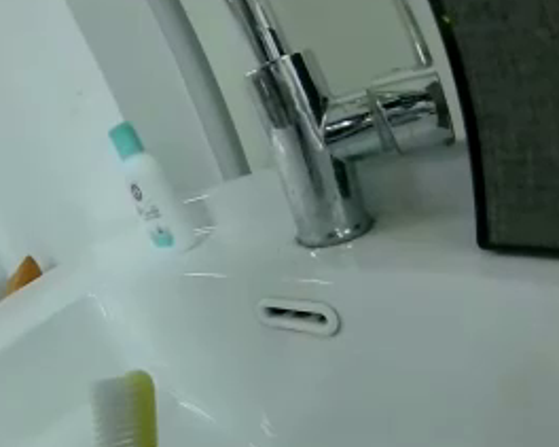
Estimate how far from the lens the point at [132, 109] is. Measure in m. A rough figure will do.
Looks like 0.40 meters.
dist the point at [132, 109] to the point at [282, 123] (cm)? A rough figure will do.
Around 30 centimeters.
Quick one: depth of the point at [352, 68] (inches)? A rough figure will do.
Roughly 15 inches.
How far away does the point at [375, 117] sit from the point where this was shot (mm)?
Around 177 millimeters.
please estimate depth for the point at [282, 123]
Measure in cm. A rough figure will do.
It's 19 centimeters away.
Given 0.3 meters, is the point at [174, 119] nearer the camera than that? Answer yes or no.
no
